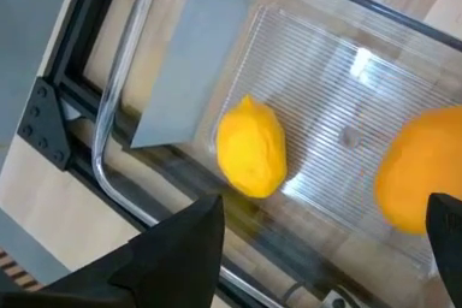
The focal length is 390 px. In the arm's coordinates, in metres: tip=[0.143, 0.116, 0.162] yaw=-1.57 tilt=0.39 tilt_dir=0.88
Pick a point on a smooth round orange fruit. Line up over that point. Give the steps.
Smooth round orange fruit: pixel (430, 167)
Going straight down, the gripper lands at: (381, 149)
Gap right in the image ≈ 0.032 m
Gap up in the image ≈ -0.004 m
Image right, in the arm's axes = (cos(yaw), sin(yaw)) = (cos(-1.57), sin(-1.57)) = (0.001, -1.000)
Image up, in the arm's axes = (-sin(yaw), cos(yaw)) = (1.000, 0.001)
Move = gap right * image right + gap up * image up = 0.032 * (0.001, -1.000) + (-0.004) * (1.000, 0.001) = (-0.004, -0.032) m
New position = tip + move = (0.143, 0.116) + (-0.004, -0.032) = (0.139, 0.084) m
Distance to move = sqrt((-0.004)^2 + (-0.032)^2) = 0.032 m
Lined up before moving (within 0.02 m)? 0.032 >= 0.02, so no
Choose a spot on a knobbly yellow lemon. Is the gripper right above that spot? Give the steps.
Knobbly yellow lemon: pixel (251, 148)
Going straight down, the gripper lands at: (381, 149)
Gap right in the image ≈ -0.079 m
Gap up in the image ≈ 0.003 m
Image right, in the arm's axes = (cos(yaw), sin(yaw)) = (cos(-1.57), sin(-1.57)) = (0.001, -1.000)
Image up, in the arm's axes = (-sin(yaw), cos(yaw)) = (1.000, 0.001)
Move = gap right * image right + gap up * image up = -0.079 * (0.001, -1.000) + 0.003 * (1.000, 0.001) = (0.003, 0.079) m
New position = tip + move = (0.143, 0.116) + (0.003, 0.079) = (0.146, 0.195) m
Distance to move = sqrt(0.003^2 + 0.079^2) = 0.079 m
Lined up (within 0.02 m)? 0.079 >= 0.02, so no
